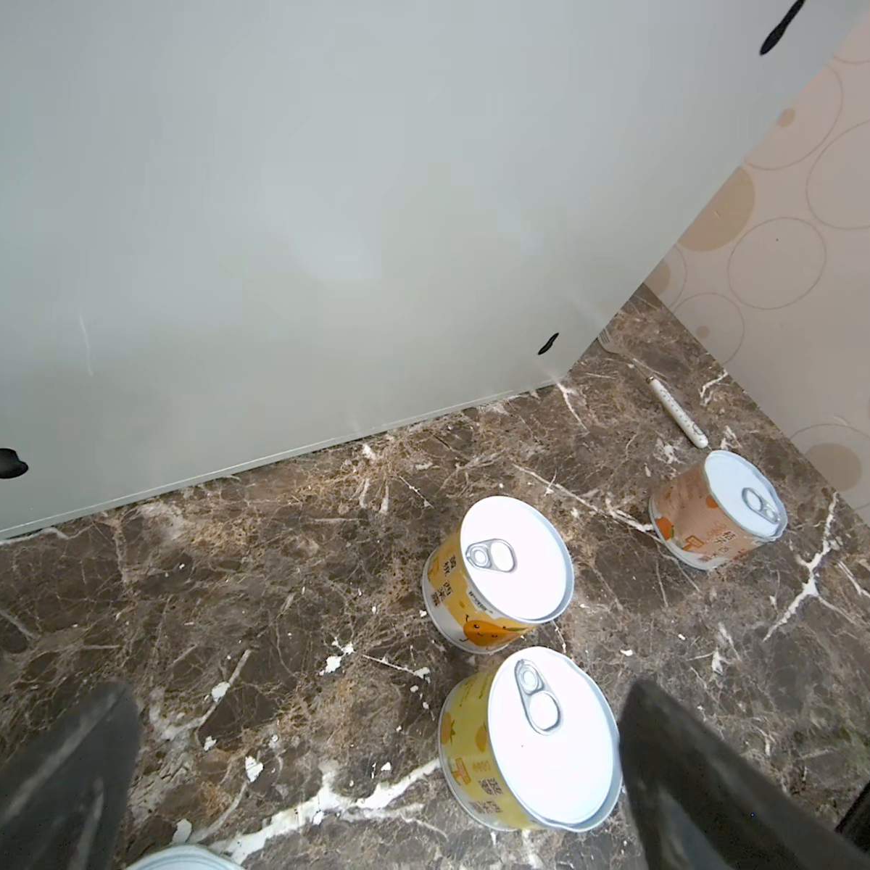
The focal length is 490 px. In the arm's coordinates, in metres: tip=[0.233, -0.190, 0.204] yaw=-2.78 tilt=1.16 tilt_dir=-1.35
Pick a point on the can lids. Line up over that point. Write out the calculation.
Can lids: at (513, 560)
Going straight down, the gripper lands at: (247, 800)
Offset right in the image ≈ 0.132 m
Offset up in the image ≈ 0.107 m
Image right, in the arm's axes = (cos(yaw), sin(yaw)) = (cos(-2.78), sin(-2.78)) = (-0.935, -0.354)
Image up, in the arm's axes = (-sin(yaw), cos(yaw)) = (0.354, -0.935)
Move = offset right × image right + offset up × image up = 0.132 × (-0.935, -0.354) + 0.107 × (0.354, -0.935) = (-0.086, -0.147) m
Goal = tip + move = (0.233, -0.190) + (-0.086, -0.147) = (0.147, -0.337) m
Length of the move = √((-0.086)² + (-0.147)²) = 0.170 m
Lined up before moving (within 0.02 m)? 0.170 ≥ 0.02, so no
